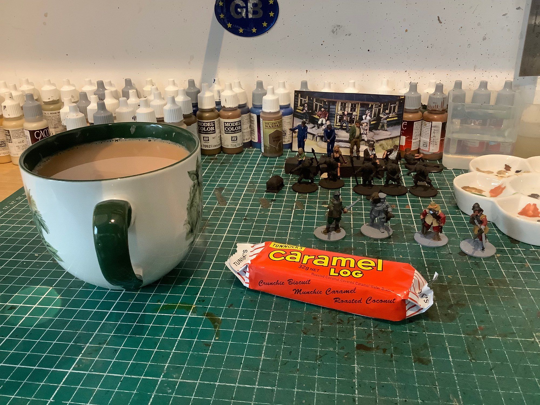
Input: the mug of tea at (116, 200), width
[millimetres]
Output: Somewhere near 114 mm.
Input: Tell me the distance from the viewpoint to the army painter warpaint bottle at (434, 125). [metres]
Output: Maybe 0.68 m.
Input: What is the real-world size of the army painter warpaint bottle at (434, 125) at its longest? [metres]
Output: I make the army painter warpaint bottle at (434, 125) about 0.08 m.
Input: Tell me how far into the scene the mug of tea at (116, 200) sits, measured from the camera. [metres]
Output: About 0.46 m.
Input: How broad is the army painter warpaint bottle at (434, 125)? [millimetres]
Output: Just about 23 mm.
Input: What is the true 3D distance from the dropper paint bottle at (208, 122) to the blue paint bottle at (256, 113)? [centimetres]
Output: Best guess: 5 cm.
